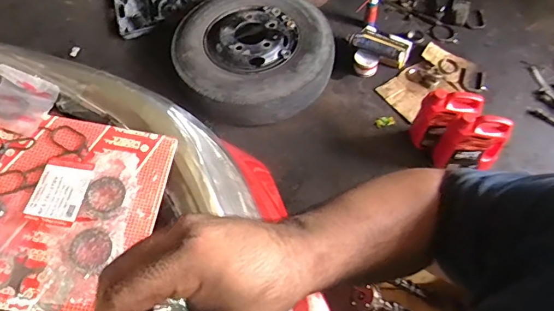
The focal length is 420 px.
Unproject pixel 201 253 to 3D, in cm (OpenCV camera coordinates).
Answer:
(-3.8, 5.1, 21.3)

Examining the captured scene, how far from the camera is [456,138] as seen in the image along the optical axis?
1.56 meters

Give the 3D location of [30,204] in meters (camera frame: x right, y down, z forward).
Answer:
(-0.346, 0.069, 0.583)

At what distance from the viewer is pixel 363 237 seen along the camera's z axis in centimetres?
30.2

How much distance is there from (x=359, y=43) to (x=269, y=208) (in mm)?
1393

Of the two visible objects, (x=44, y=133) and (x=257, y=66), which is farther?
(x=257, y=66)

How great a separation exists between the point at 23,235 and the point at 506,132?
60.30 inches

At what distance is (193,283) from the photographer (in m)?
0.21

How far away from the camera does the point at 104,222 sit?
0.59 meters

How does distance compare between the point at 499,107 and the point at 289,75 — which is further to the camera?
the point at 499,107

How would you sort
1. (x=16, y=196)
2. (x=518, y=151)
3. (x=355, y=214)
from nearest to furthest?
(x=355, y=214), (x=16, y=196), (x=518, y=151)

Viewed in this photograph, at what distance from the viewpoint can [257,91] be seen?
1.75 m

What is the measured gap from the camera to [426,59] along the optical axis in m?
1.98

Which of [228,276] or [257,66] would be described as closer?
[228,276]

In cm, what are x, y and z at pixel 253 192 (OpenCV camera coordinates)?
(-4.5, 7.2, 79.4)

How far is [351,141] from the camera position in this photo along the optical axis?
1893mm

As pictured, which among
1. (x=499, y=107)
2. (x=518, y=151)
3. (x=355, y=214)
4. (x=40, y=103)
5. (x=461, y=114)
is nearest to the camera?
(x=355, y=214)

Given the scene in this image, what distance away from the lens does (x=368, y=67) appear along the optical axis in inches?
78.61

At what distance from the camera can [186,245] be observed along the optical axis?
8.37 inches

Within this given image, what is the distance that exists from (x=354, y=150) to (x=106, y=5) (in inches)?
61.99

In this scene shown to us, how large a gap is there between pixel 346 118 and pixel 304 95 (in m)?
0.23

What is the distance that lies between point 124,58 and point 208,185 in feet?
6.30

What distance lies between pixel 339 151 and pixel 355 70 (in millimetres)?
433
